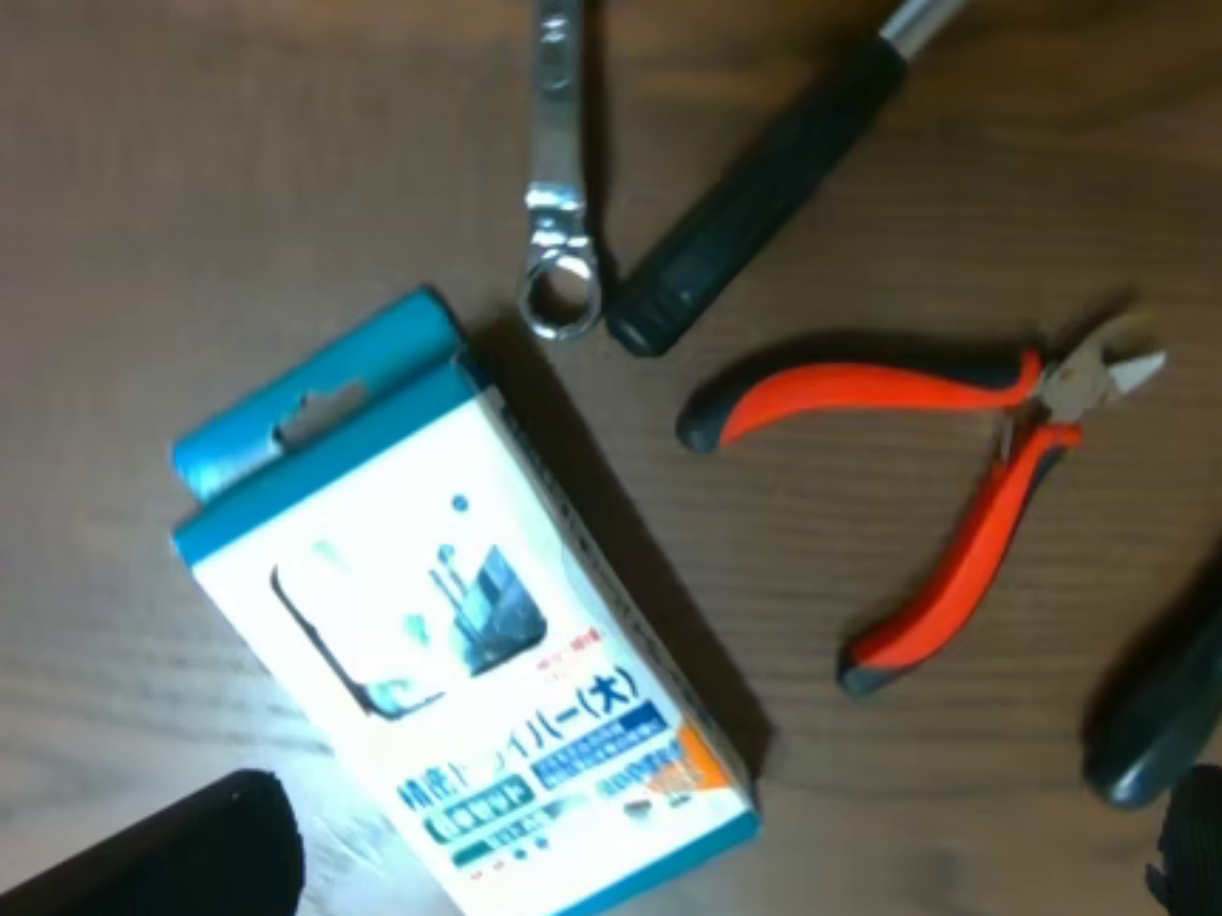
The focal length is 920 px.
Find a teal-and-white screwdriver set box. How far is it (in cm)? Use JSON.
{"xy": [389, 551], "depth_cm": 19.9}
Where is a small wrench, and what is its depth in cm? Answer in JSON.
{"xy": [559, 188], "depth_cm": 19.1}
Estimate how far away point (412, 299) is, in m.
0.205
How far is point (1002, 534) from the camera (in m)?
0.212
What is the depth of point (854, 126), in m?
0.191
